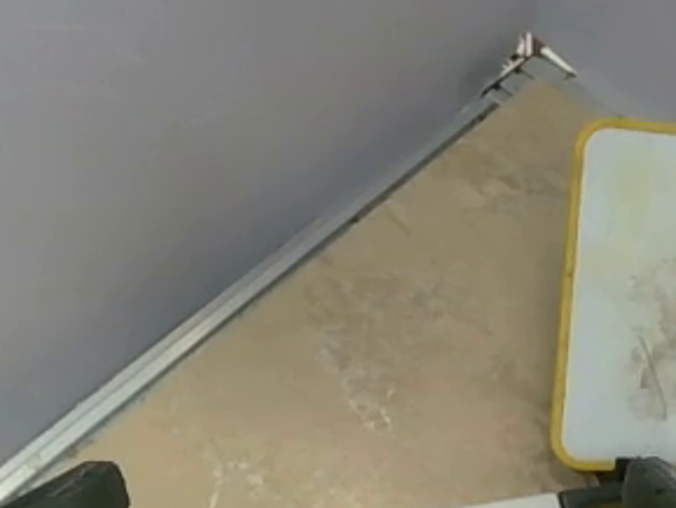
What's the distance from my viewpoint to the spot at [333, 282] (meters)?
0.63 m.
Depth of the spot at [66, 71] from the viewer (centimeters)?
Depth: 40 cm.
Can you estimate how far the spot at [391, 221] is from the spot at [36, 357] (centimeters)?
They're about 27 cm apart.
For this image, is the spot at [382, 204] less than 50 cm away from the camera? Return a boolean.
False
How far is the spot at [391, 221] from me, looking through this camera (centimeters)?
I'd estimate 67 cm.
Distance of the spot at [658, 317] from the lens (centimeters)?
Roughly 54 cm from the viewpoint.
